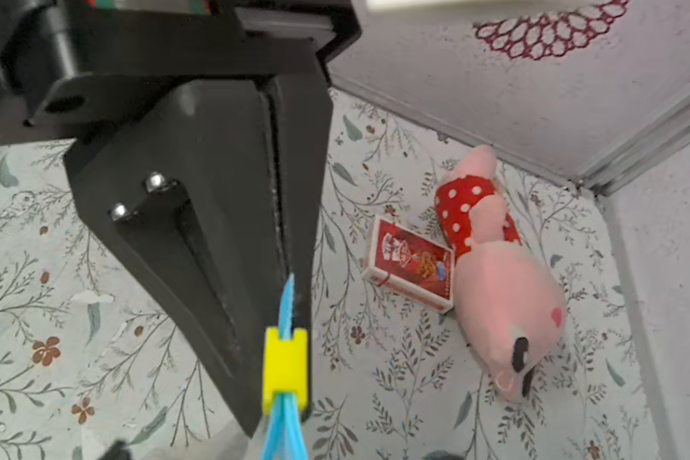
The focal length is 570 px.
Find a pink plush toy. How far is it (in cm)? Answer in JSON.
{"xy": [506, 291], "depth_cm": 47.9}
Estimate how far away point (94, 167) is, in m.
0.153
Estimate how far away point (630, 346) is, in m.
0.614
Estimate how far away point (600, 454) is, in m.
0.528
